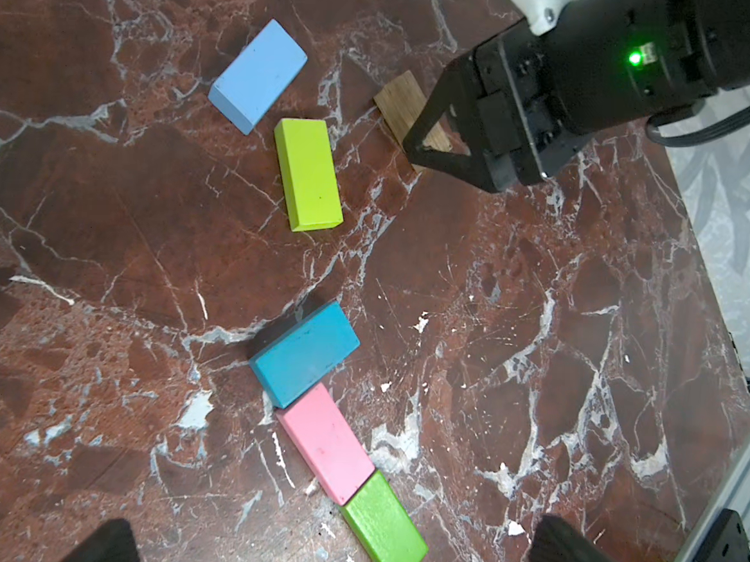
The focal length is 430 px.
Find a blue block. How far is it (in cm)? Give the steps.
Position in the image: (265, 68)
Edge pixels: (224, 115), (292, 39)
Size in the image = √((292 - 224)² + (115 - 39)²) = 102 px
Real size ≈ 6.3 cm
Depth = focal length × real size / size in the image = 430 × 6.3 / 102 = 26.6 cm
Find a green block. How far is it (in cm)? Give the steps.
Position in the image: (381, 523)
Edge pixels: (363, 545), (408, 516)
Size in the image = √((408 - 363)² + (545 - 516)²) = 54 px
Real size ≈ 3.1 cm
Depth = focal length × real size / size in the image = 430 × 3.1 / 54 = 24.7 cm
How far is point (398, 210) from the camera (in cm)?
30.4
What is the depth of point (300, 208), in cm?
25.3
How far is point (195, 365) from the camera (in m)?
0.230
